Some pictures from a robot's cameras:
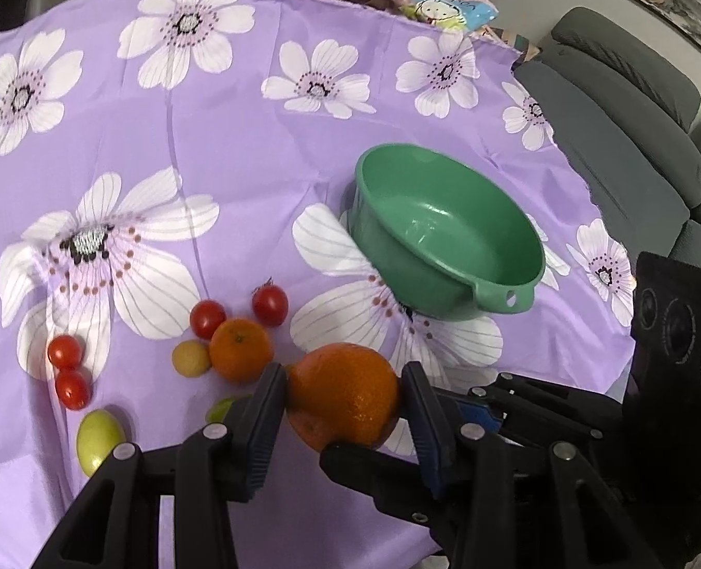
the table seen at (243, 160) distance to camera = 13.3 in.
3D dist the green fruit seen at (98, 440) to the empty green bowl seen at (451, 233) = 15.3 in.
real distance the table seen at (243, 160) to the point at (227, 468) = 13.6 in.
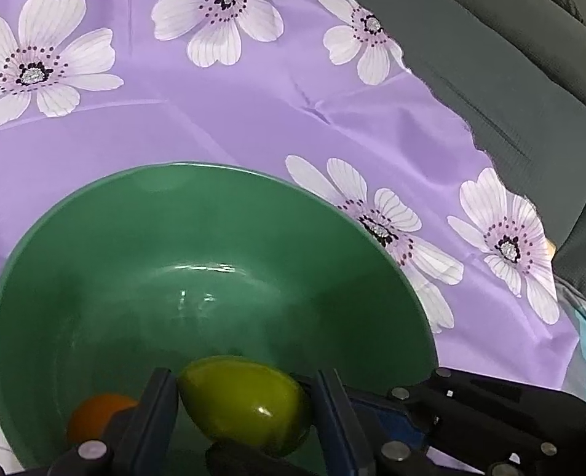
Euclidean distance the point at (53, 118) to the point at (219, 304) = 10.6 in.
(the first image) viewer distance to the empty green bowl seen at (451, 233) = 14.4 in.
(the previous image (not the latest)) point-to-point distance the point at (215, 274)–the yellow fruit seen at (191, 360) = 3.3 in.
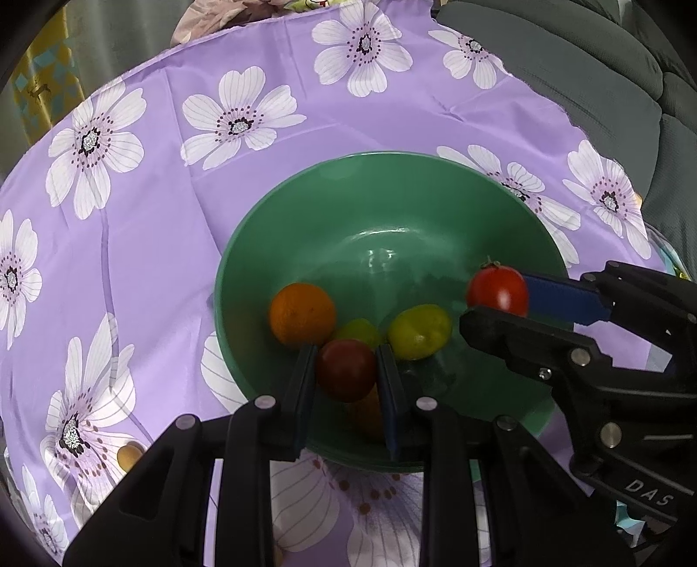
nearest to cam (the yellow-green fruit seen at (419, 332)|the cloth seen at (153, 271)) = The yellow-green fruit.
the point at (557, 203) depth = 11.3 in.
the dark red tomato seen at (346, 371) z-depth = 4.0 in.
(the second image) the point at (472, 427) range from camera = 4.2 in.
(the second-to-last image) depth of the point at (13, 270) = 4.9 in.
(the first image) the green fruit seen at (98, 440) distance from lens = 4.7 in.
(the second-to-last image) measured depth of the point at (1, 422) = 3.3 in.
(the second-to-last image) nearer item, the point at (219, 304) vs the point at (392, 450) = The point at (392, 450).
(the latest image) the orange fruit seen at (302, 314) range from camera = 6.3 in.
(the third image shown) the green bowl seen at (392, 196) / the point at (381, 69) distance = 18.0 in.
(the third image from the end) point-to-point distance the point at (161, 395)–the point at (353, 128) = 18.1 in.
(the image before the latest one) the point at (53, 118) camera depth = 12.4 in.
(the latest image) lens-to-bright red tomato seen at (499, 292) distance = 3.5 in.
